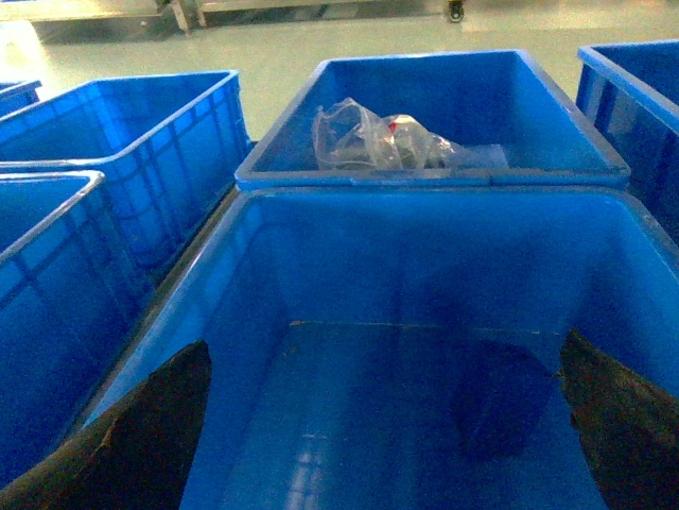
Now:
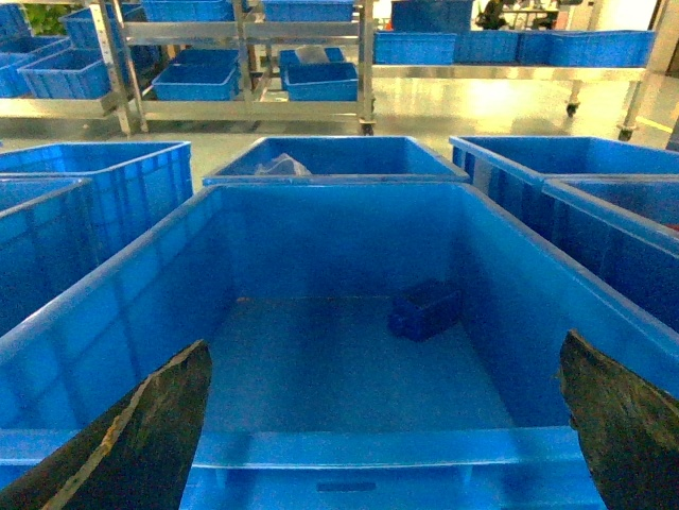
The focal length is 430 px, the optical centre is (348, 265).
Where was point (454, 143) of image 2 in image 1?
[586, 61]
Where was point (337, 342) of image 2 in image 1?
[415, 416]
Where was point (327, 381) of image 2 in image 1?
[399, 492]
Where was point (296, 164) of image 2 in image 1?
[364, 111]
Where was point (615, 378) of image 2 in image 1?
on the gripper
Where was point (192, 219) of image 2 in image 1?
[214, 281]
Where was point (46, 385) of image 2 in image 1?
out of view
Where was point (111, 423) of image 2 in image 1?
on the gripper
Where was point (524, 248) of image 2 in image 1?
out of view
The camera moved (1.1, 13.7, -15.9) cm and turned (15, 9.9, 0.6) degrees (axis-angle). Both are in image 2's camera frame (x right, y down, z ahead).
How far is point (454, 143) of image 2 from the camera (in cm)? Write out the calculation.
In image 1: (586, 61)
Lens distortion: small
Corrected for the turn = (586, 61) rotated by (-15, -9.9, -0.6) degrees = (481, 194)
Parallax in y = 194 - 143 = 51 px
Pixels from centre = 194 - 265 = -71 px
Depth = (focal length × move down - pixels from centre × move ahead) / parallax = (430 × 13.7 - (-71) × (-15.9)) / 51 = (5891 - 1128.9) / 51 = 4762.1 / 51 = 93.4 cm
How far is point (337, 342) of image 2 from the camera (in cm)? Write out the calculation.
In image 1: (415, 416)
Lens distortion: small
Corrected for the turn = (415, 416) rotated by (-15, -9.9, -0.6) degrees = (346, 555)
Parallax in y = 555 - 342 = 213 px
Pixels from centre = 555 - 265 = 290 px
Depth = (focal length × move down - pixels from centre × move ahead) / parallax = (430 × 13.7 - 290 × (-15.9)) / 213 = (5891 - (-4611)) / 213 = 10502 / 213 = 49.3 cm
